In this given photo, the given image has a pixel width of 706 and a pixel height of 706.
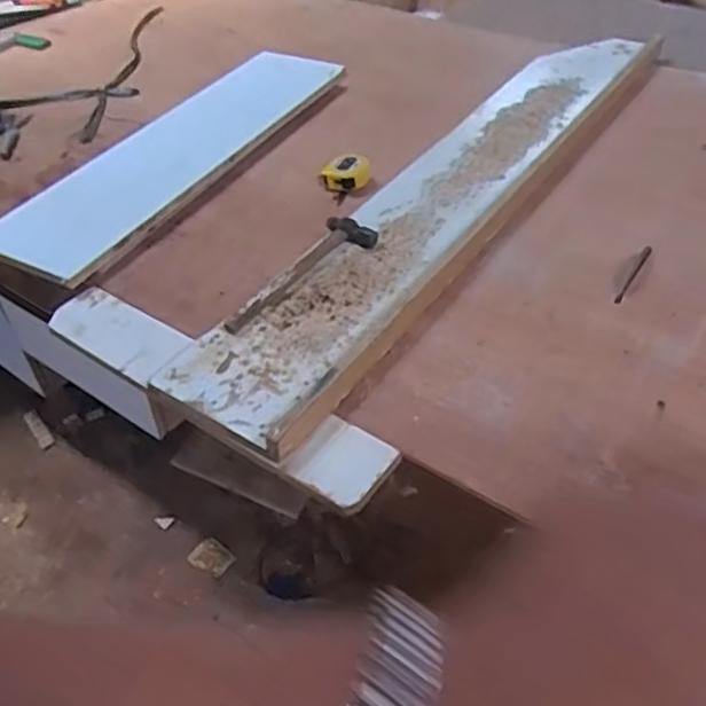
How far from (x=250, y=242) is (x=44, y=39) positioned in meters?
1.074

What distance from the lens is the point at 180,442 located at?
66.37 inches

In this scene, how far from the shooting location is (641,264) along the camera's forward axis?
3.379ft

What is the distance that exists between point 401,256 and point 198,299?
307 mm

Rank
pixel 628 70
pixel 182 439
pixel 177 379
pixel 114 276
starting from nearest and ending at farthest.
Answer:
pixel 177 379 < pixel 114 276 < pixel 628 70 < pixel 182 439

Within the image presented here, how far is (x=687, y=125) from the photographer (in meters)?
1.288

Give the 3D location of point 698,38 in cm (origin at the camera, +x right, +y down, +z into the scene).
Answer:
(79.5, -72.4, 160.6)

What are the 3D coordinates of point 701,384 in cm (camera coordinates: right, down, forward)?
(43.0, 3.9, 86.0)

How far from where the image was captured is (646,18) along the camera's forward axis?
168.7 centimetres

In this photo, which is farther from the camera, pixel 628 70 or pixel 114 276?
pixel 628 70

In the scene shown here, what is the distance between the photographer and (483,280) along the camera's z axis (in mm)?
1018

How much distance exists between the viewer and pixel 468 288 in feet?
3.303

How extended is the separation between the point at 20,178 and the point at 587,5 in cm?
144.4

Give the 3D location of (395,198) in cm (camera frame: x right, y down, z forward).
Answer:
(7.1, -25.6, 116.1)

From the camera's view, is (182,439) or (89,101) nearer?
(89,101)

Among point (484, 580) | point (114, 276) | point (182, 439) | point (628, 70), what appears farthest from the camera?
point (182, 439)

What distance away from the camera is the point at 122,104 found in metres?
1.479

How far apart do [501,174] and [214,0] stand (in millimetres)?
1148

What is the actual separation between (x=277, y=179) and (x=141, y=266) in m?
0.337

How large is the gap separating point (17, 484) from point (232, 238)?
96.8 cm

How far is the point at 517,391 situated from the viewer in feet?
2.885

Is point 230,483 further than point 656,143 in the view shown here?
Yes

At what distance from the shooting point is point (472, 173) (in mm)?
1200
